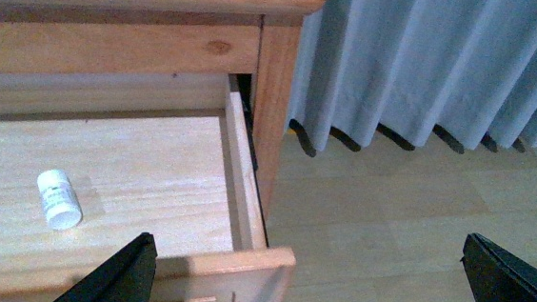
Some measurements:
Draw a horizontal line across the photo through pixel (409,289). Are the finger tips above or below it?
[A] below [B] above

[B] above

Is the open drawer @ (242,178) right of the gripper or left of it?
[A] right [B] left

[B] left

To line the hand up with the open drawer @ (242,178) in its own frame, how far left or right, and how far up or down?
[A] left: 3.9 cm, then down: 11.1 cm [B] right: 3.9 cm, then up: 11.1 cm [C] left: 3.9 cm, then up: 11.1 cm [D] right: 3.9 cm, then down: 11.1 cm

[A] left: 3.9 cm, then down: 11.1 cm

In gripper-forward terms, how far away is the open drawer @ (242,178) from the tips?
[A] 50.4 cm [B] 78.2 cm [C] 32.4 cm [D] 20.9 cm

[D] 20.9 cm

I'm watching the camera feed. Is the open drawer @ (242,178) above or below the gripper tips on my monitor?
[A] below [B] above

[B] above

